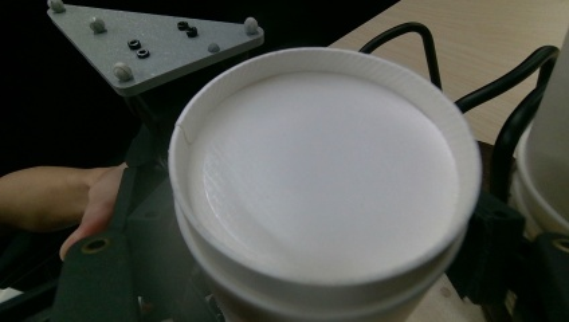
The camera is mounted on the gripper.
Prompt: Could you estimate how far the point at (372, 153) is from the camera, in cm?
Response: 7.4 cm

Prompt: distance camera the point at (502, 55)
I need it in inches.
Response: 12.2 in

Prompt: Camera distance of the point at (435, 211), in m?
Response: 0.065 m

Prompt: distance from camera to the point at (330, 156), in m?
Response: 0.074 m

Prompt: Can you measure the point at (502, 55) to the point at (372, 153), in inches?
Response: 13.3 in

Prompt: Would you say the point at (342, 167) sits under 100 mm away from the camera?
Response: Yes

